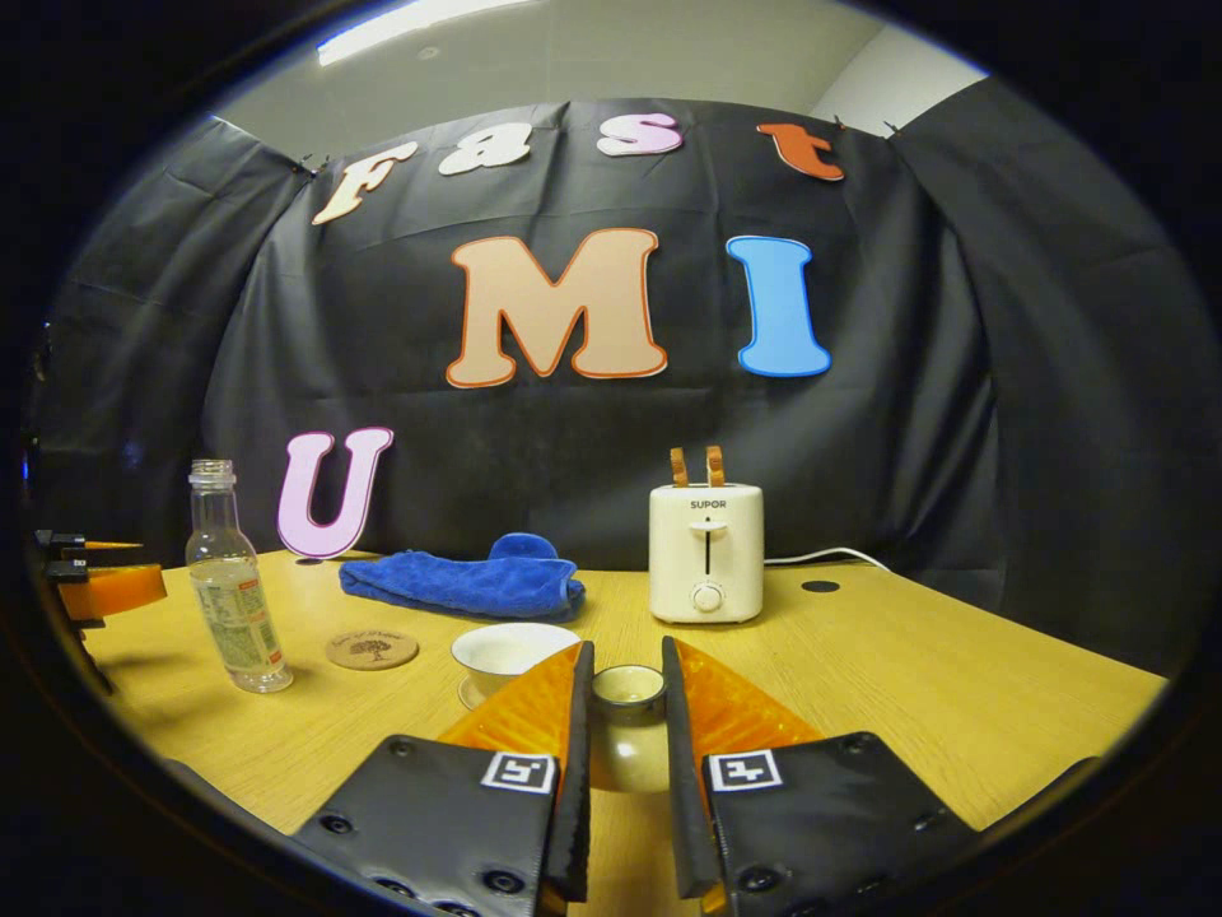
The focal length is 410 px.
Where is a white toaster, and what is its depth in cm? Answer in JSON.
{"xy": [702, 517], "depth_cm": 41.8}
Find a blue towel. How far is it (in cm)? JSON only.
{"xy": [514, 587], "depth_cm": 45.1}
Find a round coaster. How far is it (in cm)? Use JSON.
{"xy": [368, 651], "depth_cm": 29.3}
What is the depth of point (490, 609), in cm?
41.6
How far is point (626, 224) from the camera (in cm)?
66.0
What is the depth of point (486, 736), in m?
0.07
